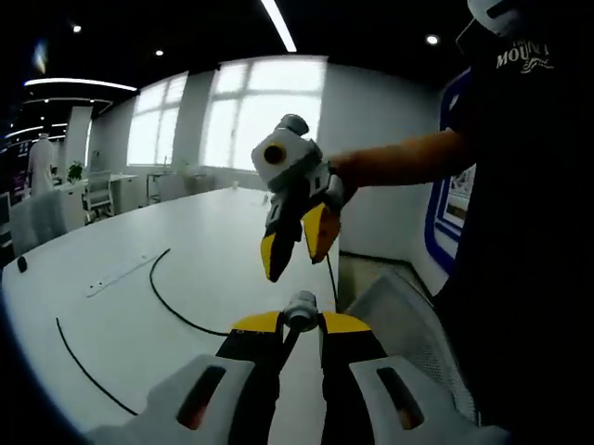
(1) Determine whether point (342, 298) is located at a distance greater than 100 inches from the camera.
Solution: nope
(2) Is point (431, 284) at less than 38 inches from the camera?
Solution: nope
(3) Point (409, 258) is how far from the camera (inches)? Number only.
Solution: 98.1
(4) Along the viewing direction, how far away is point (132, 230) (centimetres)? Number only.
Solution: 65.4
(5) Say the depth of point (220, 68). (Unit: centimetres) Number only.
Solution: 230.8
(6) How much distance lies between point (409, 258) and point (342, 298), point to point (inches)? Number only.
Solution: 54.7
